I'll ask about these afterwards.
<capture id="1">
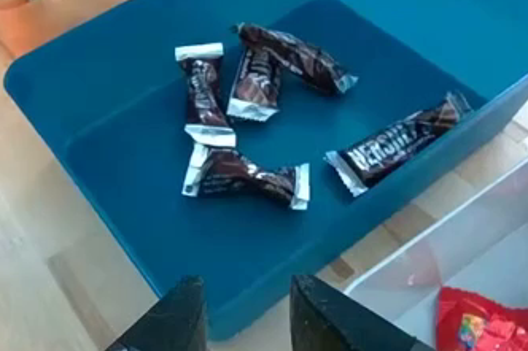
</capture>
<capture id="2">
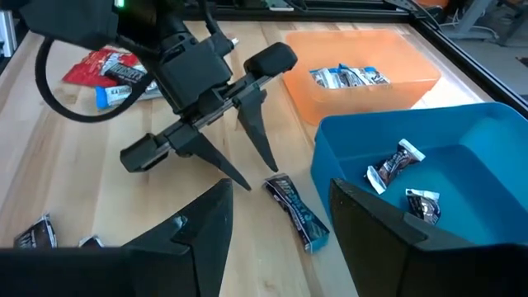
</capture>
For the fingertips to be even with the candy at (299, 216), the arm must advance 11.2cm.
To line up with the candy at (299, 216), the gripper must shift right.
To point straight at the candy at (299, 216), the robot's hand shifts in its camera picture down.
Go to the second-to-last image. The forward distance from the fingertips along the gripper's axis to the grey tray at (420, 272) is 10.3cm.
